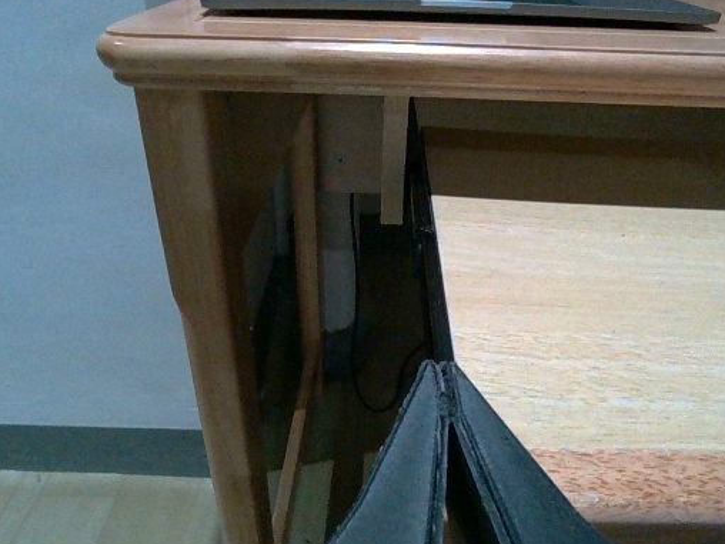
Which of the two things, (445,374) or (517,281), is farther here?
(517,281)

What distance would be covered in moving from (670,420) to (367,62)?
195mm

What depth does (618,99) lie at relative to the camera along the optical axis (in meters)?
0.274

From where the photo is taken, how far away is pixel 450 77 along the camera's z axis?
267 millimetres

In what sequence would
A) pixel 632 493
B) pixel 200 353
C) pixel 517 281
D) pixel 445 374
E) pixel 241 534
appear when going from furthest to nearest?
pixel 241 534
pixel 200 353
pixel 517 281
pixel 632 493
pixel 445 374

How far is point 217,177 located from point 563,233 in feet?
0.627

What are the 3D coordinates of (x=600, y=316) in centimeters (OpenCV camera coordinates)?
(9.5, 1.8, 22.4)

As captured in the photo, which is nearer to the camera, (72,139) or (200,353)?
(200,353)

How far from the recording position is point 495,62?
26.3cm

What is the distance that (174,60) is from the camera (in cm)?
26.8

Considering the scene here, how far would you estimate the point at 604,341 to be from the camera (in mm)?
209

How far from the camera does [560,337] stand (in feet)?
0.693

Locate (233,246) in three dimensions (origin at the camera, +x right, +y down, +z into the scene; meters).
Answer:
(-0.083, -0.017, 0.372)

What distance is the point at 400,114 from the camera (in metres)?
0.302

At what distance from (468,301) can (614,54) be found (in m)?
0.141

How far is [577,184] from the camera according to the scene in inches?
12.83

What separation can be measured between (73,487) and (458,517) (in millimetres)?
1017

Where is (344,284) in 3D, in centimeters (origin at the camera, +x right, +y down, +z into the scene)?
(-3.1, 2.3, 102.3)

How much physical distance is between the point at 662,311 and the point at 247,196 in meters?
0.265

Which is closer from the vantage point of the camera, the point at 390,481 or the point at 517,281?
the point at 390,481

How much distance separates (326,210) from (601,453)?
0.807 meters

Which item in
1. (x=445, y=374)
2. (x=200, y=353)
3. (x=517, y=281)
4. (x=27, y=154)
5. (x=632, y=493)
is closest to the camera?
(x=445, y=374)

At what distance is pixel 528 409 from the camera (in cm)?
18.0
